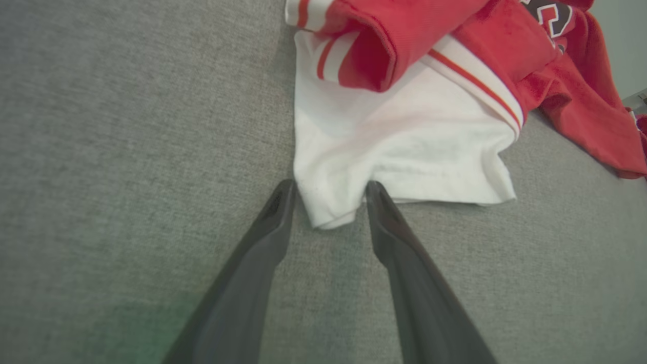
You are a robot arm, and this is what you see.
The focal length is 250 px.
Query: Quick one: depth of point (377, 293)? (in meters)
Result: Roughly 0.108 meters.
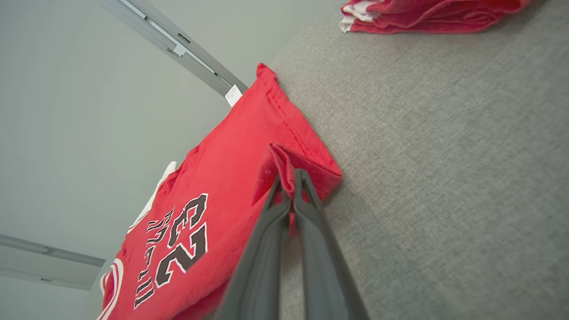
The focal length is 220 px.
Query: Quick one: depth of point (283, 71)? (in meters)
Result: Roughly 0.292 meters.
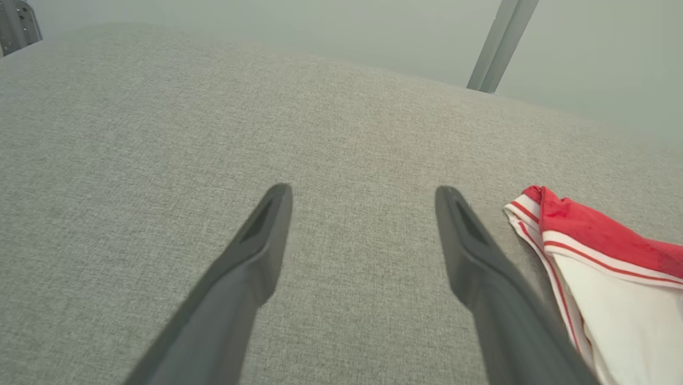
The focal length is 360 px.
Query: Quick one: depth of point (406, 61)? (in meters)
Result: Roughly 0.748 meters.
